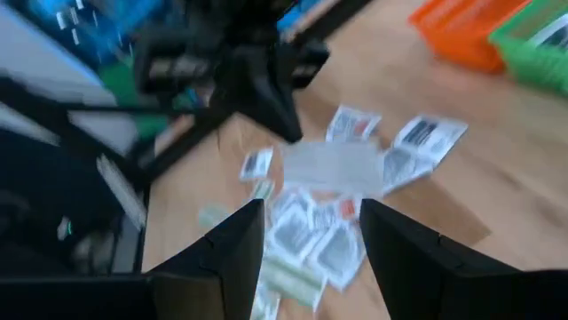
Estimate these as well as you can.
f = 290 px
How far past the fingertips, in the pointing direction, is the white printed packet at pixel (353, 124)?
It's 26.3 cm.

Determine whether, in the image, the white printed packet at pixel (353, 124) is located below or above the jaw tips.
In the image, the white printed packet at pixel (353, 124) is above the jaw tips.

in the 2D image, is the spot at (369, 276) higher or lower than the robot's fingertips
In the 2D image, the spot at (369, 276) appears lower than the robot's fingertips.

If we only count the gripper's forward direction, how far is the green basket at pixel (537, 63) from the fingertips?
Still 15.1 cm.

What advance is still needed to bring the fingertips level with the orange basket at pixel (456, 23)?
29.4 cm ahead.

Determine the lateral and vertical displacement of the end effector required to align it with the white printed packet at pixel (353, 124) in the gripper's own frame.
Move 7.1 cm right and 3.0 cm down.

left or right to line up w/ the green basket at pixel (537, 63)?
For the green basket at pixel (537, 63), it's right.

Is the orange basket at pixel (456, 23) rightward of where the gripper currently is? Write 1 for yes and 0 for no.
1

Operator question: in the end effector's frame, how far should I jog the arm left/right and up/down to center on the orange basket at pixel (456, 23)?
Shift 19.7 cm right and 8.9 cm up.

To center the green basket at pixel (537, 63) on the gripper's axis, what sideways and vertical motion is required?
Move 19.3 cm right and 4.7 cm up.

